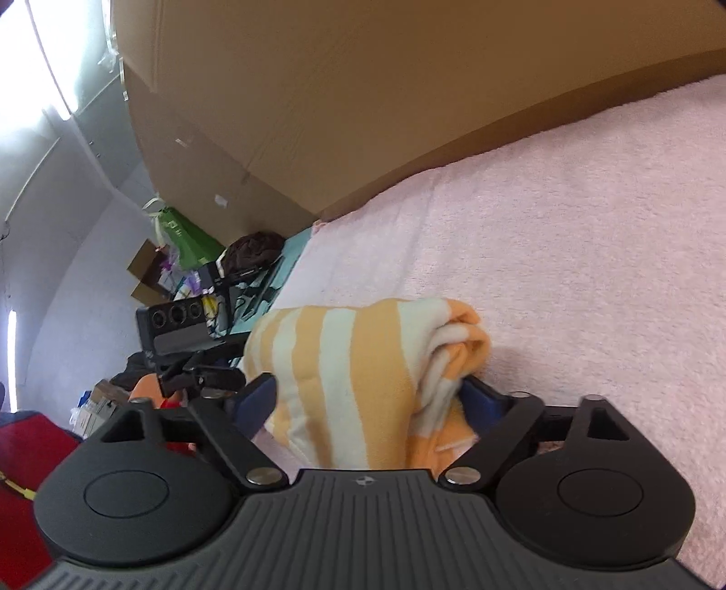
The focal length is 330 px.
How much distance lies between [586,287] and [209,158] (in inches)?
27.85

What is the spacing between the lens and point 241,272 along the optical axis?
0.814 m

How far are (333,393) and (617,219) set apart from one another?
0.592ft

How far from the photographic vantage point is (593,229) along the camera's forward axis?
0.543ft

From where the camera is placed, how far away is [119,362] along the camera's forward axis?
2064 millimetres

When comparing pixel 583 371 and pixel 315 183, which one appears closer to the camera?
pixel 583 371

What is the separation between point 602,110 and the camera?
0.183m

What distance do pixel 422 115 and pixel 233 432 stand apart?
0.302 m

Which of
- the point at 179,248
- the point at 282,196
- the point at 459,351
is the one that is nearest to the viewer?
the point at 459,351

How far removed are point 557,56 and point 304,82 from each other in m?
0.239

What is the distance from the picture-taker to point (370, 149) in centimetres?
36.1

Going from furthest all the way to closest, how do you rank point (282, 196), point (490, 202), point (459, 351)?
1. point (282, 196)
2. point (490, 202)
3. point (459, 351)

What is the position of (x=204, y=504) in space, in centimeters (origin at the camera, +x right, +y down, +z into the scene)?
(-2.8, 3.6, 4.5)

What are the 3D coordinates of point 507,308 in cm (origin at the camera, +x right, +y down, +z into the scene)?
(8.5, 0.9, 19.1)

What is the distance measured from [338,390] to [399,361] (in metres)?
0.028

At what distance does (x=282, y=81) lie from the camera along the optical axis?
0.983ft

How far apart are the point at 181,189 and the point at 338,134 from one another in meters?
0.780

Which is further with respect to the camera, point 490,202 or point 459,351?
point 490,202

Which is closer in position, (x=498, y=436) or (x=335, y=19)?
(x=498, y=436)

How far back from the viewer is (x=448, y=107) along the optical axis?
26.0 cm

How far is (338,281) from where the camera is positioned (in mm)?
431

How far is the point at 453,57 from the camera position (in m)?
0.207

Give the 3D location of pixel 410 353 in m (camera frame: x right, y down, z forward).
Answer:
(0.015, 0.021, 0.116)
